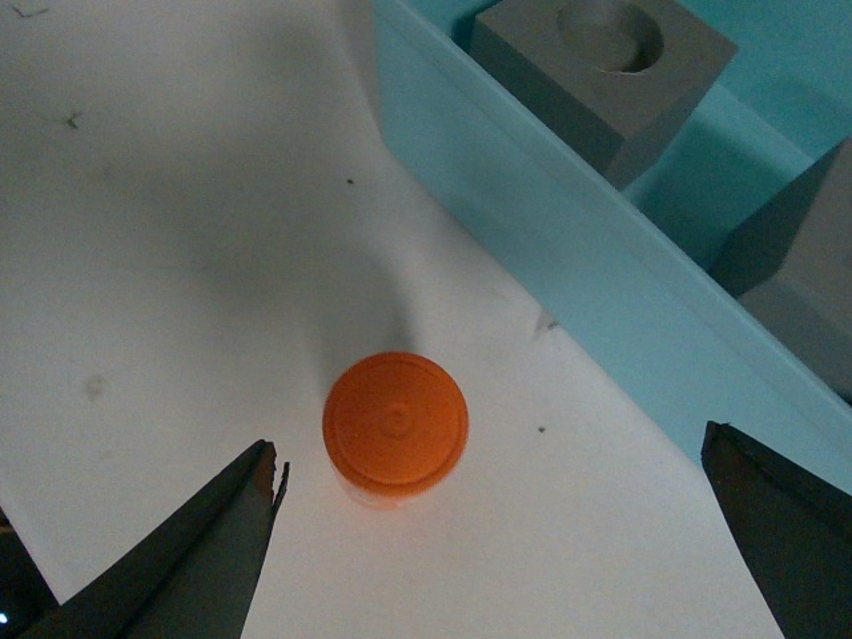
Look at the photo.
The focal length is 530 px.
The cylinder seen at 396,426 has a depth from the camera of 0.163 metres.
The cylinder seen at 396,426 measures 0.044 metres across.
